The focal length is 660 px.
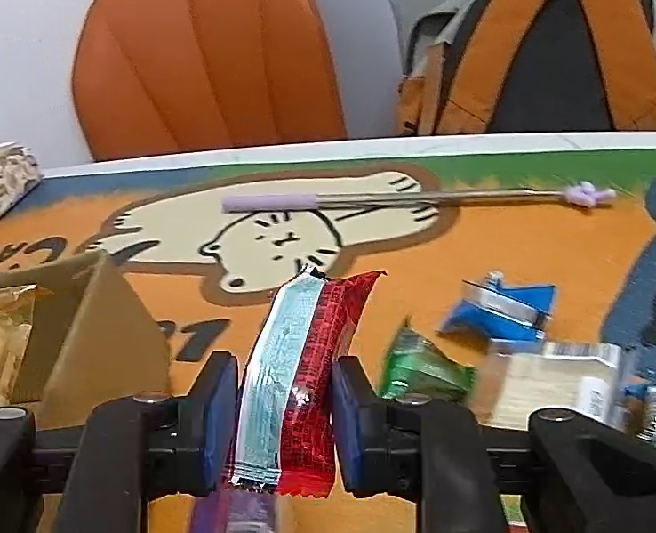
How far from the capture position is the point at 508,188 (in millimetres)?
465

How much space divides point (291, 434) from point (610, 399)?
18.9 centimetres

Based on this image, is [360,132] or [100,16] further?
[360,132]

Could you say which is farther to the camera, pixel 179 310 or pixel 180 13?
pixel 180 13

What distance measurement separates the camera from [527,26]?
28.73 inches

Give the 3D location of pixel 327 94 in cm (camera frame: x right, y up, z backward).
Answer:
(0.1, 28.8, -109.4)

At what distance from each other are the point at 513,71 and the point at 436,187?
1.019 ft

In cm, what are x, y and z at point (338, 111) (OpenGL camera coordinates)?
(1.9, 26.3, -111.3)

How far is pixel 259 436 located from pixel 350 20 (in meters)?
1.13

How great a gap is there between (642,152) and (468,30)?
39.4 centimetres

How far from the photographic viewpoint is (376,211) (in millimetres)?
495

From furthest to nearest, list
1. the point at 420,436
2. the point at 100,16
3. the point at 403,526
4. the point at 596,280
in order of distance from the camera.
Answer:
the point at 100,16, the point at 596,280, the point at 403,526, the point at 420,436

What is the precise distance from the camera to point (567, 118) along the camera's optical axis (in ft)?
2.23

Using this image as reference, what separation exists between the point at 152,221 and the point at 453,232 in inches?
11.22

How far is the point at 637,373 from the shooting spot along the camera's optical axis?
0.989 feet

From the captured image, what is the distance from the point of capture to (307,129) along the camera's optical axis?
1141 millimetres

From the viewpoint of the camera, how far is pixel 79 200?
0.69 metres

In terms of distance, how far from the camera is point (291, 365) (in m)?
0.14

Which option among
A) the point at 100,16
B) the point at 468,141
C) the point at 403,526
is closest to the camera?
the point at 403,526

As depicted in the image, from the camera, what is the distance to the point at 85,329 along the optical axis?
0.957 feet

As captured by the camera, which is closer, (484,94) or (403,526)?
(403,526)

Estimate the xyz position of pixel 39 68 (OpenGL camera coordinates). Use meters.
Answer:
(-0.506, 0.343, -1.054)

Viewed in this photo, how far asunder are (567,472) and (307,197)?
455mm
